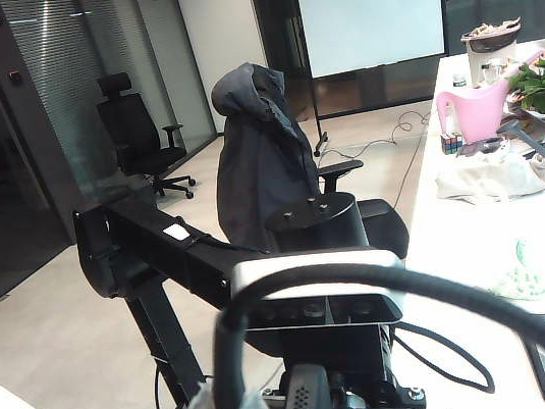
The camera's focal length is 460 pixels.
Is the spot at pixel column 41, row 48 less than 20 ft out from the lens?
Answer:
yes
Is the spot at pixel column 330, row 324 less than 1 ft from the camera?
Answer:
yes
Estimate how far from the lens the spot at pixel column 531, row 358 is.
Answer:
approximately 2.4 ft
From this vantage point, how far off is the spot at pixel column 328, row 136?
Answer:
approximately 16.4 ft
At what distance from the camera does the spot at pixel column 51, row 42 appear?
Answer:
approximately 12.6 ft
